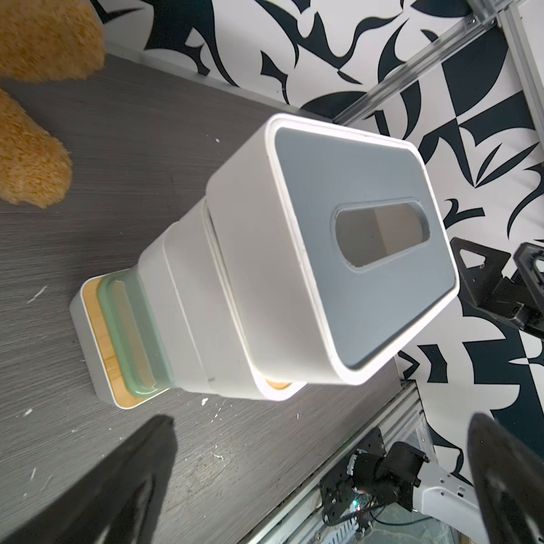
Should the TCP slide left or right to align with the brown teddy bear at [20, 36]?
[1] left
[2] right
1
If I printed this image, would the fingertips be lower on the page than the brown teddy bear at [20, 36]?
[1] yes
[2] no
1
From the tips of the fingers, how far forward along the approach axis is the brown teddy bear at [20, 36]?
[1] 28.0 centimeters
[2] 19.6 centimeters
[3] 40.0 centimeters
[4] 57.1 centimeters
1
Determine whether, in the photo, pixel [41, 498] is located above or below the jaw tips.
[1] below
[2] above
1
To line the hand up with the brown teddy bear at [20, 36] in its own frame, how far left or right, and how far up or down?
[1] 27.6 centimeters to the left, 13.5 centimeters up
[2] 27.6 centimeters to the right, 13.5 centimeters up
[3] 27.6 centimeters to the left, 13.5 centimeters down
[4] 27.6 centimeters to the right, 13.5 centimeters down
1
